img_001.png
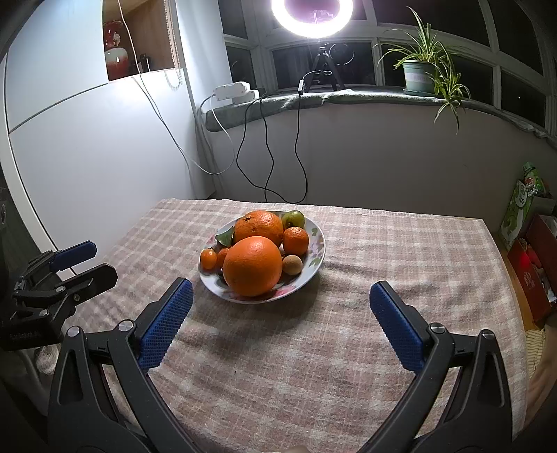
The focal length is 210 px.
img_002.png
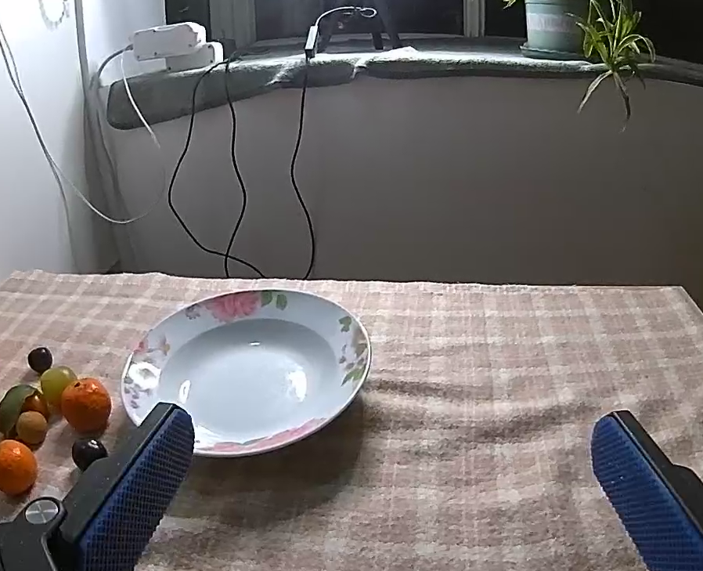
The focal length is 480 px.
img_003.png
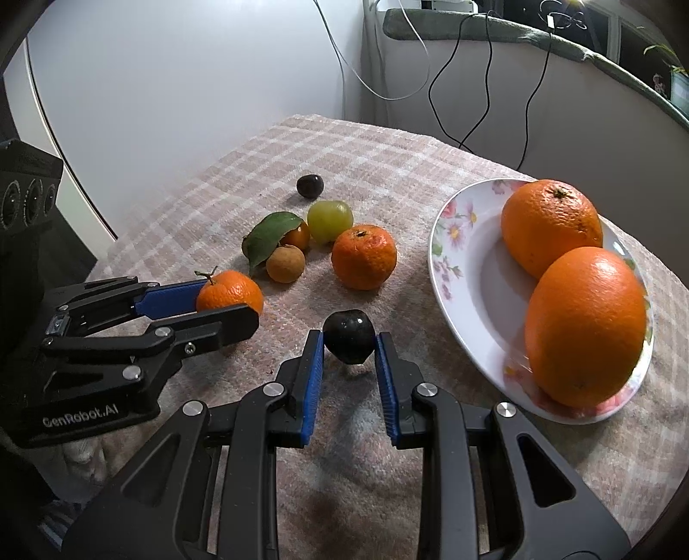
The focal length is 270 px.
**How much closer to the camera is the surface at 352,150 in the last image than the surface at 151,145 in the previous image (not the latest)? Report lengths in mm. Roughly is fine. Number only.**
424

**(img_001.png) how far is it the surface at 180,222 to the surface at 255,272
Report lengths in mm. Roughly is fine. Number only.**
309

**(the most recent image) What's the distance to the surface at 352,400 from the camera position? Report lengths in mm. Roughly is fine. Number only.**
121

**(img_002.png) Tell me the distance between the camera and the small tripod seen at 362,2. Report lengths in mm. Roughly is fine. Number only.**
693

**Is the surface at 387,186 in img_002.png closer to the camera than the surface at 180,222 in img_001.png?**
No

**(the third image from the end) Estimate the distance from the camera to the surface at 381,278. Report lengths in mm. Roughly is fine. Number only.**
250

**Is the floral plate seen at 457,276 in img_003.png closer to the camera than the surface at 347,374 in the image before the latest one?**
Yes

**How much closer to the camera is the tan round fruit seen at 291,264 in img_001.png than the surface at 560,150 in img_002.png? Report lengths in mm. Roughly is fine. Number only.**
388

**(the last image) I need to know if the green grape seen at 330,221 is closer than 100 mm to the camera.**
No

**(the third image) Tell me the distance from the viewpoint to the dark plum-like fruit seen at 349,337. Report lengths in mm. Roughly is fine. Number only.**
117

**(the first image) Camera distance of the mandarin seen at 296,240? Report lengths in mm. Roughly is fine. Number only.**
275

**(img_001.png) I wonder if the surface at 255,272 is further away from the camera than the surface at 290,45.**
No

